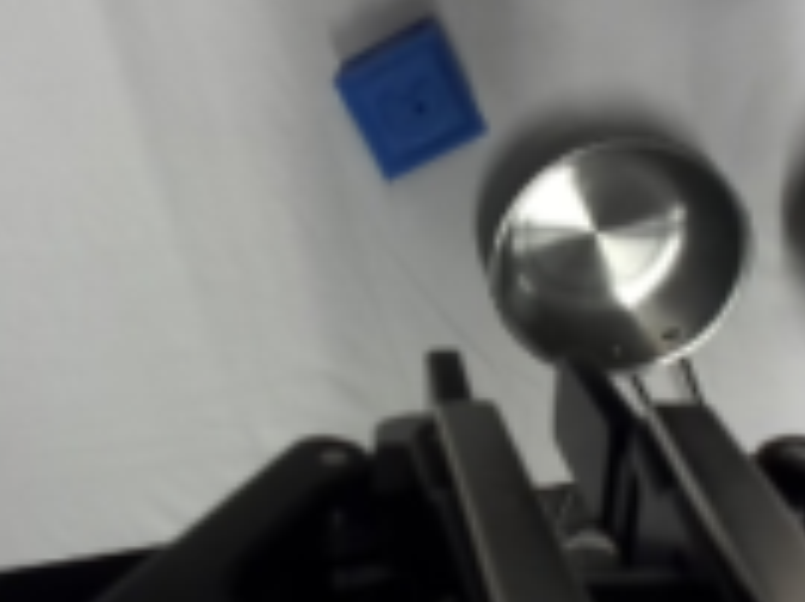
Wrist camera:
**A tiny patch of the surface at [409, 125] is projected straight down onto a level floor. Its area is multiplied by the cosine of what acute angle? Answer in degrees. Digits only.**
2

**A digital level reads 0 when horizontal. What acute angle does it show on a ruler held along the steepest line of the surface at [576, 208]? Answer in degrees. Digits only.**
2

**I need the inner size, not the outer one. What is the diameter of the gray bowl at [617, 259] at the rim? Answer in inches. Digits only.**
5

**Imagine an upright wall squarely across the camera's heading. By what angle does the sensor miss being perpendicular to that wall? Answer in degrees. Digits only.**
24

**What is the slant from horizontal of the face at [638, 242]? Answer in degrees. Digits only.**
2

